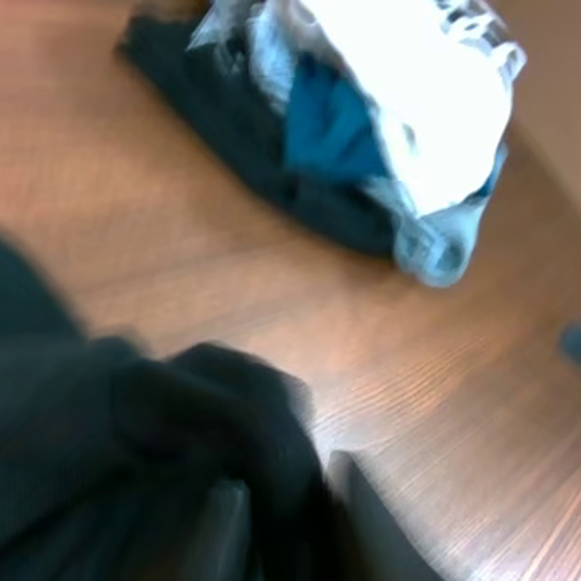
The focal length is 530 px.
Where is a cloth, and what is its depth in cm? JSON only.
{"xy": [333, 154], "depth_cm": 33.6}
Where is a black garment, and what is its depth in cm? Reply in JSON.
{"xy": [218, 102], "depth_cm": 37.2}
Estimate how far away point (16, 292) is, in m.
0.25
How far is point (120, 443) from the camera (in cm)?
24.9
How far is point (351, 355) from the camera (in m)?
0.35
